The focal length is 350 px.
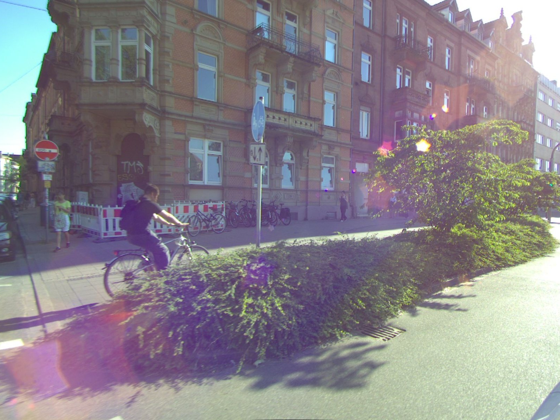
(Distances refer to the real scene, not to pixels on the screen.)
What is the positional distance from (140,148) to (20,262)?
7608 mm

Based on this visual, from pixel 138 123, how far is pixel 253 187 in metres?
6.02

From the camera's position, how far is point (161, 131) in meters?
14.6

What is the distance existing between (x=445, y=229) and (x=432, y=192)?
1.21 meters

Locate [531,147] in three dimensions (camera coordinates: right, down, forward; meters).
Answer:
(31.99, -7.64, 42.79)

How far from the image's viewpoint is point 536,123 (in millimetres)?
39092

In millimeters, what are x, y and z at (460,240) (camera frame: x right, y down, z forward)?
(4062, 664, 7673)

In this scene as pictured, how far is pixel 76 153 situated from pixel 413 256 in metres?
20.0

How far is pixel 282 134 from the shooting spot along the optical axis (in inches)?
699

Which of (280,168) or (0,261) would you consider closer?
(0,261)

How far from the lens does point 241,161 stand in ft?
55.4

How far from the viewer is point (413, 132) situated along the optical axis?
320 inches

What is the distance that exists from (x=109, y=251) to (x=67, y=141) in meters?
18.0

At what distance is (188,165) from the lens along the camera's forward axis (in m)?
15.3

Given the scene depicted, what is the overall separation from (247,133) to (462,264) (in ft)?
40.2

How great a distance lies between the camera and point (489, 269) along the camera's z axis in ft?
24.6

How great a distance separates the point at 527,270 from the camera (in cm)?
738

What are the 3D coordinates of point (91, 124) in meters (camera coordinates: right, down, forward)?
(-7.39, -3.24, 13.89)

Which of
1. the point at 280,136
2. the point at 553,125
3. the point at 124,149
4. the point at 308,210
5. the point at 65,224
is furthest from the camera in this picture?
the point at 553,125

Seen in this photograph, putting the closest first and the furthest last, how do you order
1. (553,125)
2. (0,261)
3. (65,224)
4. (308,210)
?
(0,261), (65,224), (308,210), (553,125)

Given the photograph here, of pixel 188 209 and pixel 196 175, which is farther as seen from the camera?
pixel 196 175

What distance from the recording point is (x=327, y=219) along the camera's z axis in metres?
18.6
